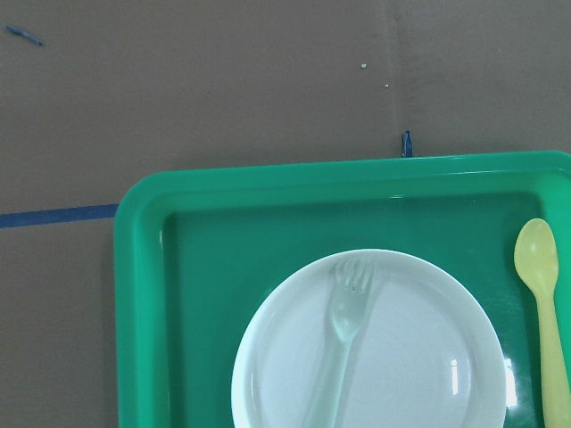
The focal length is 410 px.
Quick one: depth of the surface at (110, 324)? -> Approximately 0.294 metres
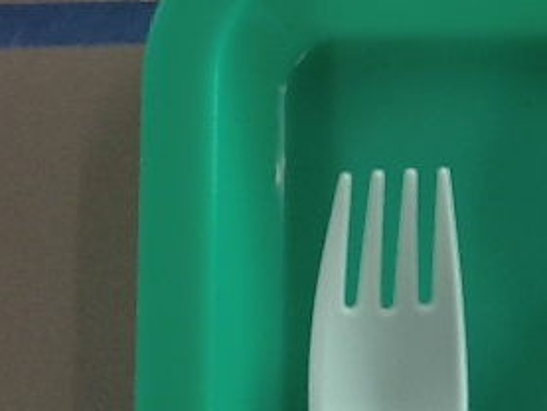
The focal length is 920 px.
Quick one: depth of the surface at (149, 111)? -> Approximately 0.169 metres
